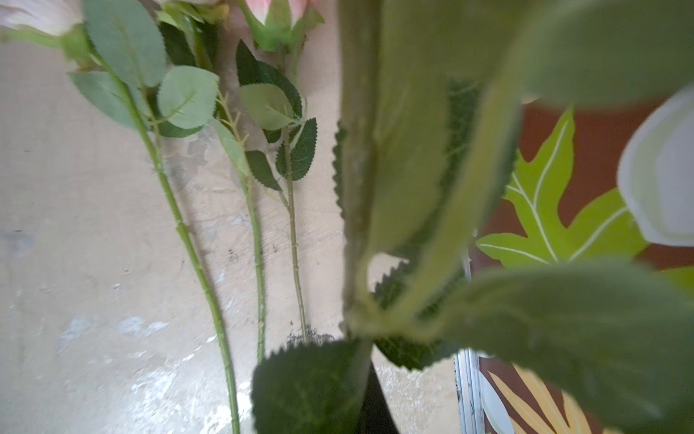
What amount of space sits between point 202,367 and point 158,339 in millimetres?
43

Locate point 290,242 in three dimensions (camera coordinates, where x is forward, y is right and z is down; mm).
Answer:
(221, -50, 22)

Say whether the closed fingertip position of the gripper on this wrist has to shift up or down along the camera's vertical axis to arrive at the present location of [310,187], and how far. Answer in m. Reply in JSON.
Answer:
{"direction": "up", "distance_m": 0.075}

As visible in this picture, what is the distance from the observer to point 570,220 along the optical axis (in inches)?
7.91

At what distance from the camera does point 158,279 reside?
0.646 feet

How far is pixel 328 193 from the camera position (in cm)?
22.5

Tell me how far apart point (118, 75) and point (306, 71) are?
129mm

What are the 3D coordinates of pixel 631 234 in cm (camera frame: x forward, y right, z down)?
(16.5, 19.5, 1.2)

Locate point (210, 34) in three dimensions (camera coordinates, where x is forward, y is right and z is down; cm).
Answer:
(17.6, -9.8, -12.3)

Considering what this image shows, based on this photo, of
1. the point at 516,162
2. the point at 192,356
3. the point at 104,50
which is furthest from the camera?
the point at 516,162

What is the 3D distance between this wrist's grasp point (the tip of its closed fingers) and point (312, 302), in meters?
0.14

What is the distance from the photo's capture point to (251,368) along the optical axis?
0.22 m

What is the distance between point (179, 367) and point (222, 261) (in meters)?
0.09

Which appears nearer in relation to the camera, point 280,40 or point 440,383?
point 280,40

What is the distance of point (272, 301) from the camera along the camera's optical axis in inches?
8.74

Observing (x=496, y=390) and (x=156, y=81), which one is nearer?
(x=156, y=81)

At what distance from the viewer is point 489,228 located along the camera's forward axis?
0.29m

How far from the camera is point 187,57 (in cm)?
16.2

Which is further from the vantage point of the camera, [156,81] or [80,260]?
[80,260]

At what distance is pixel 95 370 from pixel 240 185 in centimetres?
17.7

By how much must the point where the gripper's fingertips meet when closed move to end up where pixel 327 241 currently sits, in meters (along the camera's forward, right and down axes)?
(0.134, -0.018, -0.029)

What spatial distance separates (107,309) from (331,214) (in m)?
0.19

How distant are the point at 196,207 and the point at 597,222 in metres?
0.31

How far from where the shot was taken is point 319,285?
232 mm

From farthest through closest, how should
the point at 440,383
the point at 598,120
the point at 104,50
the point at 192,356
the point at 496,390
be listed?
the point at 496,390 > the point at 440,383 > the point at 192,356 > the point at 598,120 > the point at 104,50

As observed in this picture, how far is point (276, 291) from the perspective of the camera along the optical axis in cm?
22.2

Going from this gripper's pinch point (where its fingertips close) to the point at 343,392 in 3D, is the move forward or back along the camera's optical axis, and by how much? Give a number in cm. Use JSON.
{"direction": "back", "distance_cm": 2.9}
